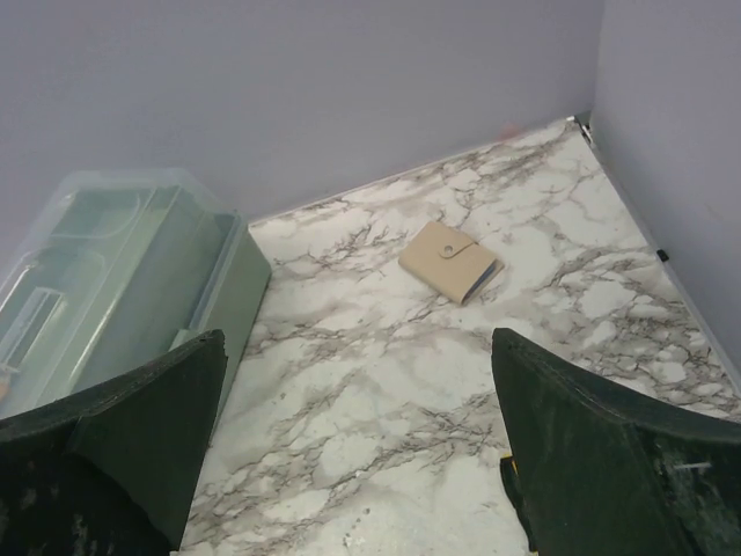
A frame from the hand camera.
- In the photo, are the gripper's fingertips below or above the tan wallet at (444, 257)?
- Below
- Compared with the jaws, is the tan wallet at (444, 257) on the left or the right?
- Right
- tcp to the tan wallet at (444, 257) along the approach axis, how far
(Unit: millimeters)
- About 308 millimeters
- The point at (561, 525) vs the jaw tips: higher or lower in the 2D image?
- Lower
